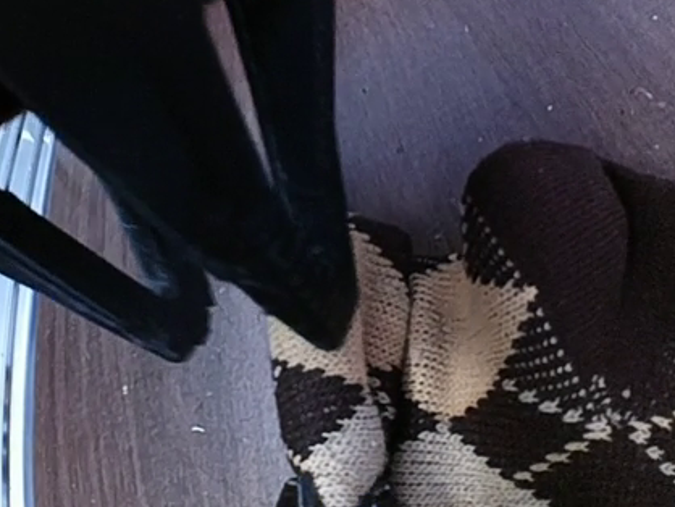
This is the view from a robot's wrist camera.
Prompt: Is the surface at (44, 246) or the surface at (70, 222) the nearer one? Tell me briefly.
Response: The surface at (44, 246), it seems.

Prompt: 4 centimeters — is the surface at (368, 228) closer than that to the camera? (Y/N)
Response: N

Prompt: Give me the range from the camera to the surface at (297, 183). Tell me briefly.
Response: Somewhere near 8.7 centimeters.

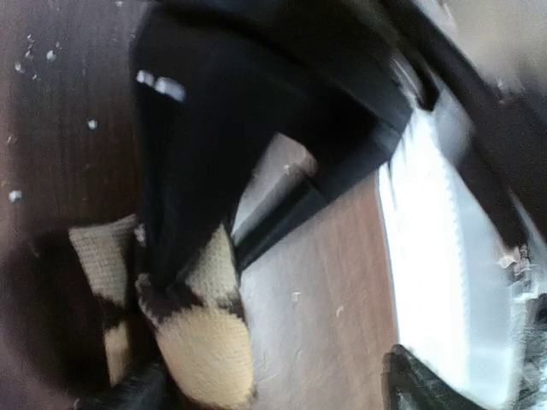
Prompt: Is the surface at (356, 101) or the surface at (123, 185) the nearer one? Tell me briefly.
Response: The surface at (356, 101), it seems.

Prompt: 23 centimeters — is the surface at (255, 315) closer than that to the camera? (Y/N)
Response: Y

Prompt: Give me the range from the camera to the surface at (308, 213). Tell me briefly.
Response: Somewhere near 8.3 centimeters.

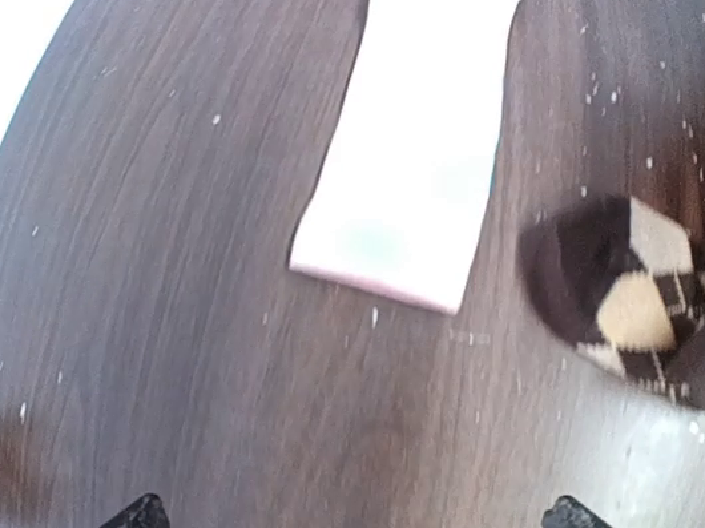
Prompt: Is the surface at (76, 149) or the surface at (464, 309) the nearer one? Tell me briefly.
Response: The surface at (464, 309), it seems.

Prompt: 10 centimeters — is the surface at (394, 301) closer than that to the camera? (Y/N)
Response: N

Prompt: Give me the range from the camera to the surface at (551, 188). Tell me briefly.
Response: Somewhere near 19.9 centimeters.

